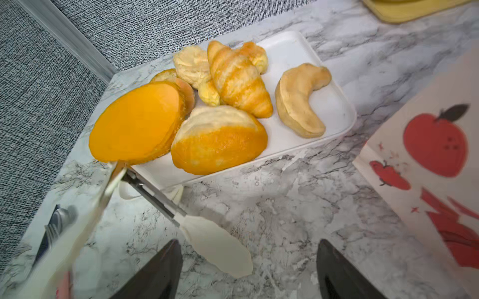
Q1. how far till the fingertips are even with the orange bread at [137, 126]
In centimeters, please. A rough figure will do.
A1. approximately 18 cm

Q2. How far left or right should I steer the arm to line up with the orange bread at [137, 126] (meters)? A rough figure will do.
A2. 0.16 m left

